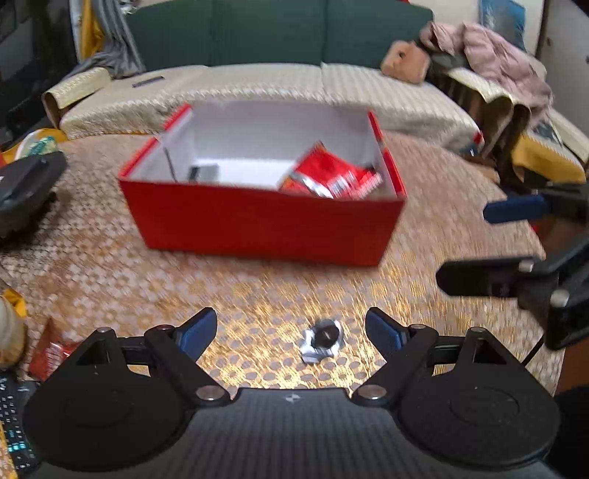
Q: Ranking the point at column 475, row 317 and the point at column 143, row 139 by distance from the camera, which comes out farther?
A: The point at column 143, row 139 sits farther back.
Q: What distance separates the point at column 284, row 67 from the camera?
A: Its depth is about 114.5 cm.
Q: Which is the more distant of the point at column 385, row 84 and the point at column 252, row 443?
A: It would be the point at column 385, row 84.
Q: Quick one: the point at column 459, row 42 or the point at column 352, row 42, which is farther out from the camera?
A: The point at column 352, row 42 is further away.
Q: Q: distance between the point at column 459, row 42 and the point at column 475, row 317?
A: The distance is about 138.0 cm.
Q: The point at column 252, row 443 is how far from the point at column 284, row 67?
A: Looks like 142.9 cm.
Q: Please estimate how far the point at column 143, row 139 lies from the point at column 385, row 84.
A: Looks like 102.4 cm.
